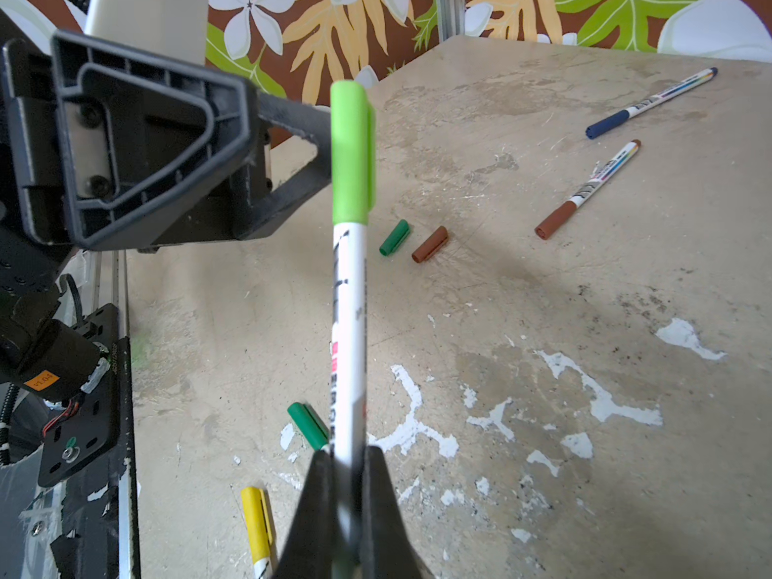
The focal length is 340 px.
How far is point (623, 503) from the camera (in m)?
0.174
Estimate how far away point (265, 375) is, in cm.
29.7
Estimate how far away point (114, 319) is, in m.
0.416
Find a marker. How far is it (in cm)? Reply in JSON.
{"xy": [701, 77], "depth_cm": 34.0}
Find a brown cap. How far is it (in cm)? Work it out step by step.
Location: (436, 240)
Edge pixels: (415, 261), (447, 230)
Size in the image = √((447 − 415)² + (261 − 230)²) = 45 px
Actual size ≈ 4.3 cm
Distance from the camera = focal length × actual size ÷ size in the image = 340 × 4.3 ÷ 45 = 32.5 cm
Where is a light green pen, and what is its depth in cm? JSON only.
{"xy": [351, 110], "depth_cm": 10.2}
